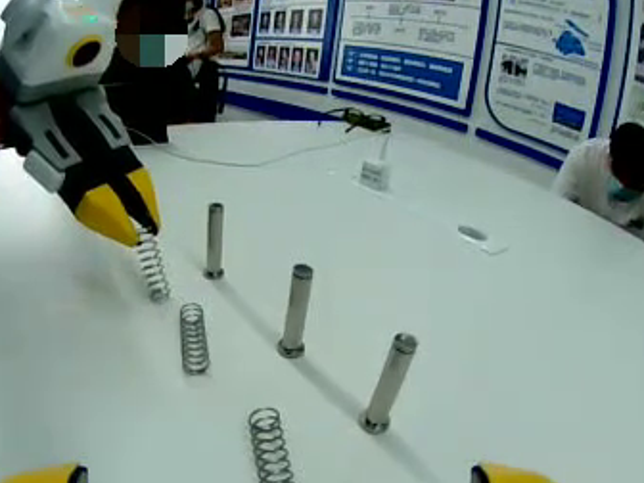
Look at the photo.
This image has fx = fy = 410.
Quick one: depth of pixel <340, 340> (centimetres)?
~26.0 centimetres

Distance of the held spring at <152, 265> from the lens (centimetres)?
~25.5 centimetres

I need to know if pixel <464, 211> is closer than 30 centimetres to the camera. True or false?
False

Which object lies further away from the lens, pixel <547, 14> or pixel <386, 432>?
Pixel <547, 14>

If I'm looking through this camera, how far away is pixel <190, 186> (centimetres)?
~48.4 centimetres

